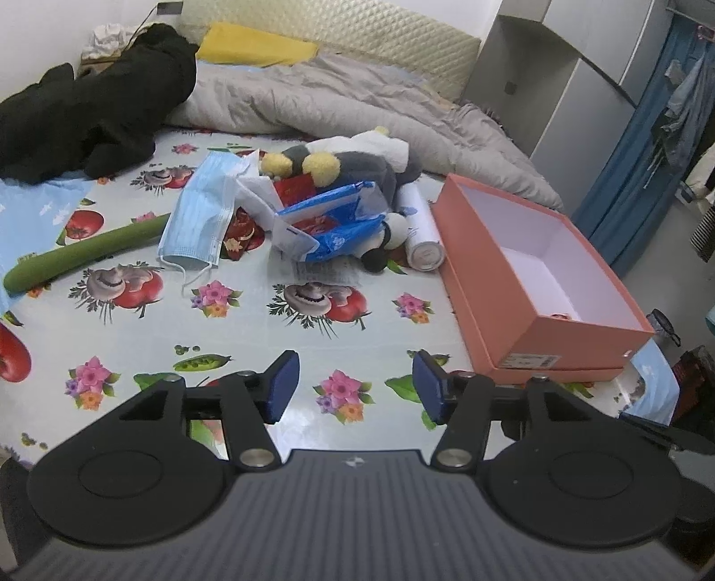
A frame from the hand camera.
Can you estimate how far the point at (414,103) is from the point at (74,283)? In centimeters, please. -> 108.0
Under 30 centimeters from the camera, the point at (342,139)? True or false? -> false
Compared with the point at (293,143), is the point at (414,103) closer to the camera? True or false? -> false
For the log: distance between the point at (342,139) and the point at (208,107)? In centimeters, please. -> 39.5
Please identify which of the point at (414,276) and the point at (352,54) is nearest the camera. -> point at (414,276)
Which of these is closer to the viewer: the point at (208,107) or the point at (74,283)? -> point at (74,283)
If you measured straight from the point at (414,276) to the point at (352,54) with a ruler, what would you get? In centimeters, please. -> 175.4
